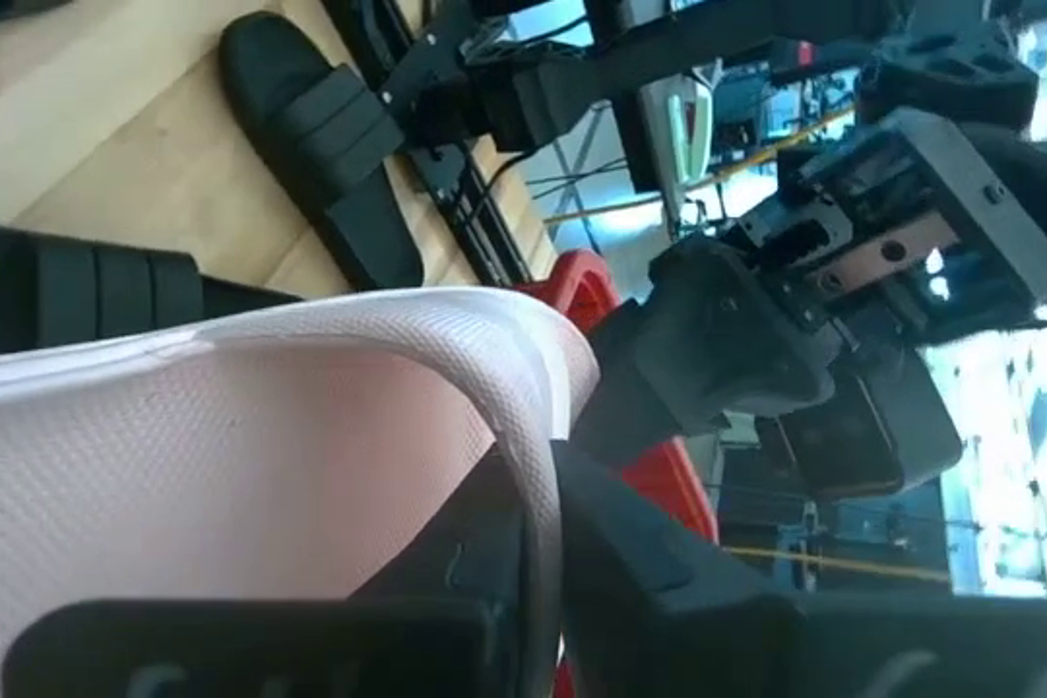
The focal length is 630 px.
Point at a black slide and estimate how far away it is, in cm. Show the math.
Location: (320, 128)
Opposite edges: (281, 185), (387, 110)
Apparent size = sqrt((387 - 281)^2 + (185 - 110)^2) = 130 px
Actual size: about 9.8 cm
Depth = focal length * actual size / apparent size = 630 * 9.8 / 130 = 47.5 cm
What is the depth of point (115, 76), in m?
0.364
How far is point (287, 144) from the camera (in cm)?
43.6
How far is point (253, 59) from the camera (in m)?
0.413
